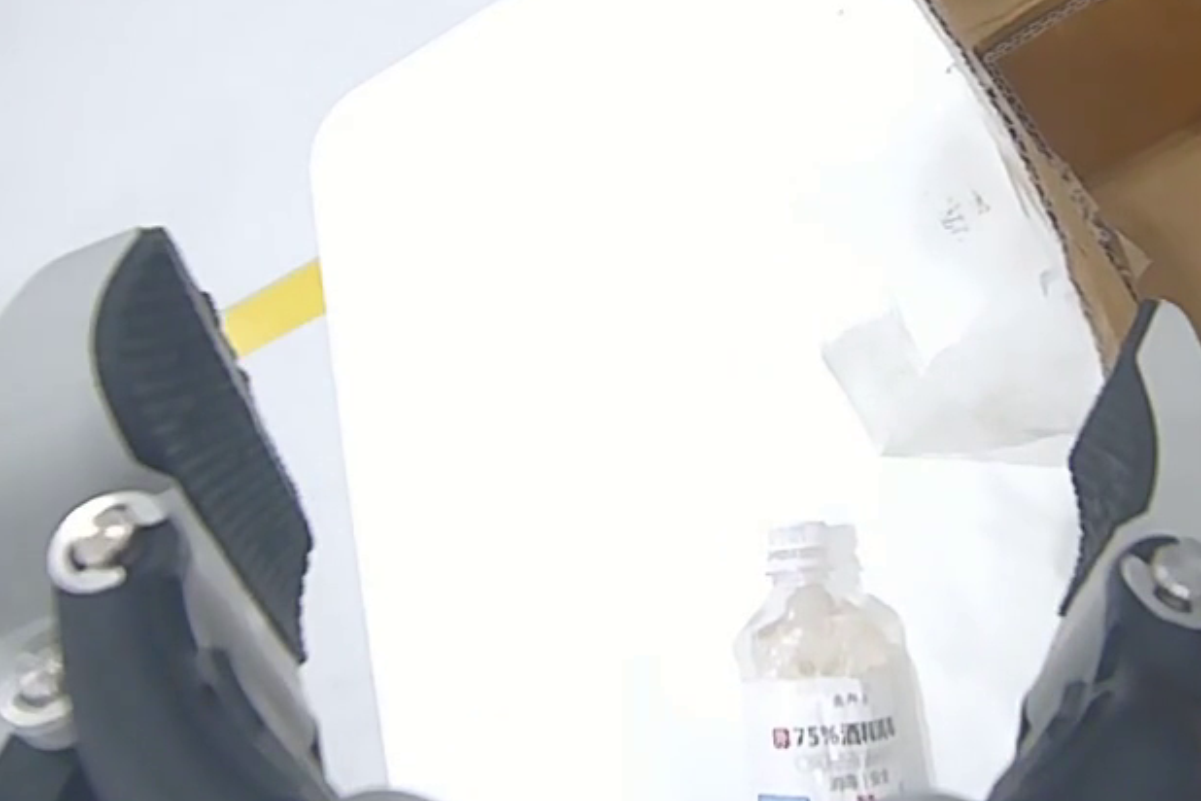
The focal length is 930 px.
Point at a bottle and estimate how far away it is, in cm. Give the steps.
Position in the image: (828, 693)
Endpoints: (743, 693), (912, 668)
Size in the image = sqrt((912 - 743)^2 + (693 - 668)^2) = 171 px
Actual size ≈ 8.1 cm
Depth = focal length * actual size / size in the image = 930 * 8.1 / 171 = 44.1 cm
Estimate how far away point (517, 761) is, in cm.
48.8
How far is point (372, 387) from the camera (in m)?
0.601
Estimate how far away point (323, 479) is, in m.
1.402
